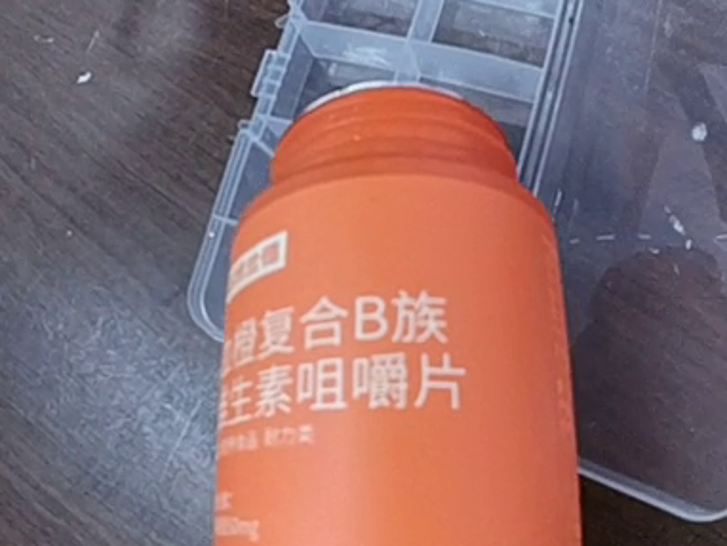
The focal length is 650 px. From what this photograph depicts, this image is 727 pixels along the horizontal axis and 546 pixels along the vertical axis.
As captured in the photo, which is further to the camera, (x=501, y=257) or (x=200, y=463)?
(x=200, y=463)

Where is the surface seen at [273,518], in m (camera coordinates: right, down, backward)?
(-0.010, 0.028, -0.069)

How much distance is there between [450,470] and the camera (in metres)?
0.068

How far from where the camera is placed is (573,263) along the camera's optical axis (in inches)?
5.29

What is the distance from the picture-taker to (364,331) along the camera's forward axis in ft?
0.241

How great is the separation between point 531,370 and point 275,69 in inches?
4.10

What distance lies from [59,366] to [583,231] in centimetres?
14.2

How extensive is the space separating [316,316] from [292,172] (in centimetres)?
2.7

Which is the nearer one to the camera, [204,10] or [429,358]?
[429,358]

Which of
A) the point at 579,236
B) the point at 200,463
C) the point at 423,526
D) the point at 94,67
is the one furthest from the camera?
the point at 94,67

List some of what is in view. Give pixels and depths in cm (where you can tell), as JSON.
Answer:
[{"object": "orange bottle", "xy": [387, 429], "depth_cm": 6.9}, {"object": "open clear box", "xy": [710, 179]}]

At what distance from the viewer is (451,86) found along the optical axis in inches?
5.83

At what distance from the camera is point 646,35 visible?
123 mm

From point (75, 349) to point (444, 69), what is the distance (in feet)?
0.402

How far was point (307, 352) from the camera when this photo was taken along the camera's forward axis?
0.074m

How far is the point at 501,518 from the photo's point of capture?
68 millimetres

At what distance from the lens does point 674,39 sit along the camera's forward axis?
0.376 ft

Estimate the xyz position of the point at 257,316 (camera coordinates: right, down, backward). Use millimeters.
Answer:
(-13, 5, -81)
